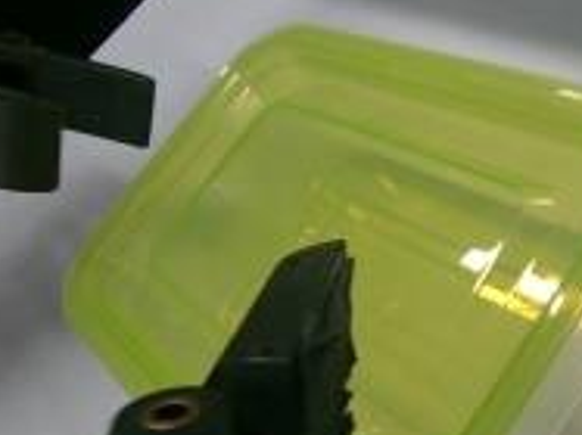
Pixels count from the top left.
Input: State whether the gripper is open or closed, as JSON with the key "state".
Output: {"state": "open"}
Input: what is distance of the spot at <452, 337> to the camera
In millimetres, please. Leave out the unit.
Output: 174
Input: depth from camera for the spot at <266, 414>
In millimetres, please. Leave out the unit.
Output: 68
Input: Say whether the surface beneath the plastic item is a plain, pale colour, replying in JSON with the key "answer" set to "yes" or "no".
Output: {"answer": "yes"}
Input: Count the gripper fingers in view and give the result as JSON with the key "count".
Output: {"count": 2}
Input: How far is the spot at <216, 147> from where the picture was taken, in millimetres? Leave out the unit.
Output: 222
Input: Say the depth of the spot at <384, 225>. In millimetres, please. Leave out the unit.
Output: 205
